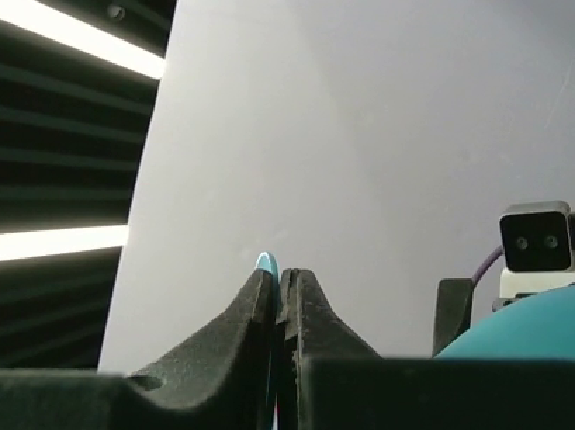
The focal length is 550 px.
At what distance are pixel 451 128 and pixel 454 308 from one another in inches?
19.91

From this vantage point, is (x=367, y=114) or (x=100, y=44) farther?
(x=100, y=44)

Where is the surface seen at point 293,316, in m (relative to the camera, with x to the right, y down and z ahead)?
(0.001, 0.020, 0.106)

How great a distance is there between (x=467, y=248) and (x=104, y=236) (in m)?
2.219

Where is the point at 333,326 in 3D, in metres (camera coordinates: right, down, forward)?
(0.008, 0.020, 0.099)

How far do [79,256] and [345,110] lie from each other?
212.1 cm

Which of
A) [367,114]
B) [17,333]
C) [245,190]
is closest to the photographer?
[367,114]

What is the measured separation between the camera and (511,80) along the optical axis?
0.757 meters

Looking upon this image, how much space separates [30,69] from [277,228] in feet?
5.692

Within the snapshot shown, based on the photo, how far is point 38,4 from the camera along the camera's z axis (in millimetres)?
2014

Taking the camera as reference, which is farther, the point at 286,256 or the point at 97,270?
the point at 97,270

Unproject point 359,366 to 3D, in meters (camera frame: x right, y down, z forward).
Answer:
(0.005, 0.010, 0.035)

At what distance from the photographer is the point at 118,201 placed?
292.1 cm

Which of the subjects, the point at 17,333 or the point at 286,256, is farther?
the point at 17,333

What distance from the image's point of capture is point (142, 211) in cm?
96.3

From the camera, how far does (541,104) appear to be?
0.745m

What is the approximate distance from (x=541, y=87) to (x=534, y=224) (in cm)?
47.4

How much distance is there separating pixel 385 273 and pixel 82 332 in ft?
7.592

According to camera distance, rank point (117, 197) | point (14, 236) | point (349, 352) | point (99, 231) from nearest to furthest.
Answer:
point (349, 352), point (14, 236), point (99, 231), point (117, 197)

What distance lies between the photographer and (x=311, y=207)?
2.829 ft

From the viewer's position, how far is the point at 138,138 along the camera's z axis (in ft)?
9.476

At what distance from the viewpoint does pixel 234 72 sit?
89.8 centimetres

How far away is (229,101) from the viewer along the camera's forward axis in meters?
0.902
